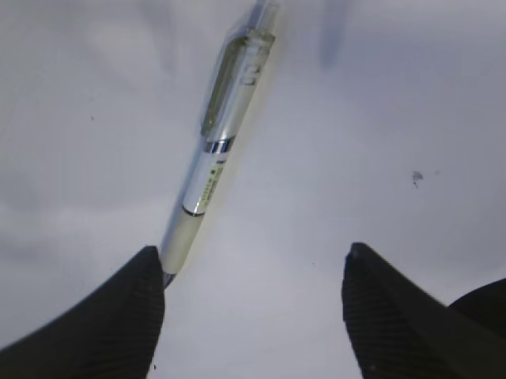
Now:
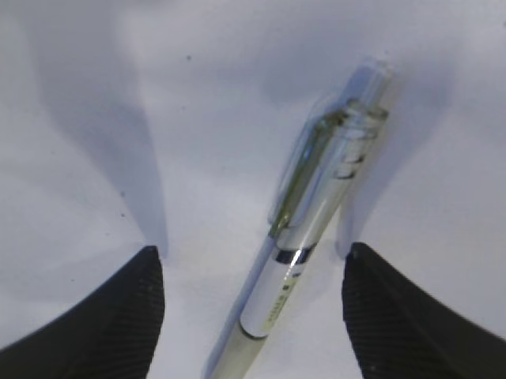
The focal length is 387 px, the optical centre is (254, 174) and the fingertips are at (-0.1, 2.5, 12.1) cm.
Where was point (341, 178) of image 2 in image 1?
[247, 85]
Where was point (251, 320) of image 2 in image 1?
[189, 200]
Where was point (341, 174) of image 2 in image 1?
[246, 81]
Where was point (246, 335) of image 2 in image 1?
[187, 213]
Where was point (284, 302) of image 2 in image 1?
[213, 184]
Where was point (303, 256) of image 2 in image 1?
[226, 146]
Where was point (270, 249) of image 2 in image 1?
[202, 145]
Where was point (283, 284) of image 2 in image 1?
[211, 169]
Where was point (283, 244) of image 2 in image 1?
[210, 138]
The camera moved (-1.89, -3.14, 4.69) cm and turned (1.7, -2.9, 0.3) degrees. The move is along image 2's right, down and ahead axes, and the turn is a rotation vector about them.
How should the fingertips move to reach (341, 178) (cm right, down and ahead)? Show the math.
Same point in image 1: (247, 85)
Lens distortion: small
Without the rotation = (247, 85) rotated by (-1.7, 2.9, -0.3) degrees = (266, 97)
Disparity in y = 97 - 178 = -81 px
Pixels from centre = 97 - 174 = -77 px
Depth = (focal length * move down - pixels from centre * move ahead) / disparity = (387 * (-3.14) - (-77) * 4.69) / (-81) = (-1215.18 - (-361.13)) / (-81) = -854.05 / (-81) = 10.5 cm
Right of the camera = (x - centre x) * depth / focal length = (341 - 254) * 10.5 / 387 = 2.4 cm
Down from the camera = (y - centre y) * depth / focal length = (178 - 174) * 10.5 / 387 = 0.1 cm
From the fingertips = (right, down, depth) - fingertips = (2.4, 0.1, 10.5) - (-0.1, 2.5, 12.1) = (2.5, -2.4, -1.6) cm
If I closed now, would that point be between the fingertips? no
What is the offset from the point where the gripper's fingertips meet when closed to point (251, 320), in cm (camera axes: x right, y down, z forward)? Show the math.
Same point in image 1: (189, 200)
Lens distortion: small
Without the rotation = (189, 200) rotated by (-1.7, 2.9, -0.3) degrees = (209, 212)
Disparity in y = 212 - 320 = -108 px
Pixels from centre = 212 - 174 = 38 px
Depth = (focal length * move down - pixels from centre * move ahead) / disparity = (387 * (-3.14) - 38 * 4.69) / (-108) = (-1215.18 - 178.22) / (-108) = -1393.4 / (-108) = 12.9 cm
Right of the camera = (x - centre x) * depth / focal length = (251 - 254) * 12.9 / 387 = -0.1 cm
Down from the camera = (y - centre y) * depth / focal length = (320 - 174) * 12.9 / 387 = 4.9 cm
From the fingertips = (right, down, depth) - fingertips = (-0.1, 4.9, 12.9) - (-0.1, 2.5, 12.1) = (0.0, 2.4, 0.8) cm
If I closed now, would that point be between the fingertips? no
